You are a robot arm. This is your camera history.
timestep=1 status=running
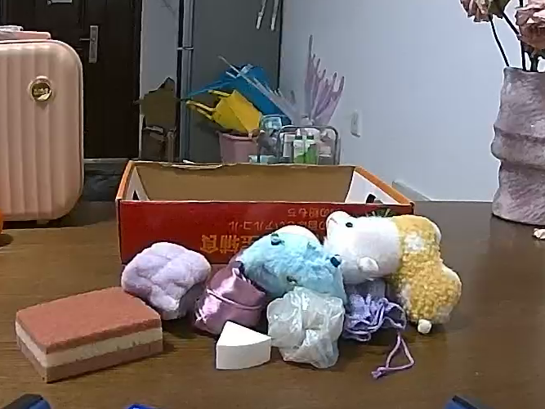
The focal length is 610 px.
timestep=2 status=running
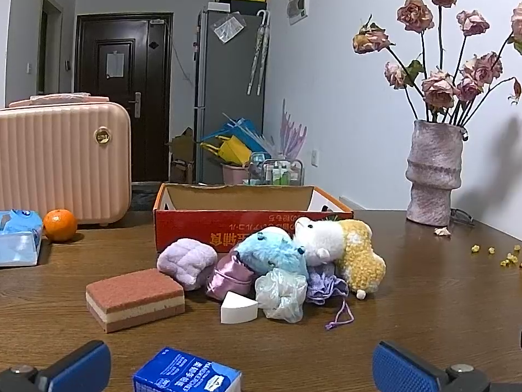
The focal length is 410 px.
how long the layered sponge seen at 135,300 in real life around 110 mm
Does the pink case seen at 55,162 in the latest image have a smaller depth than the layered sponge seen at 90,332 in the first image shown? no
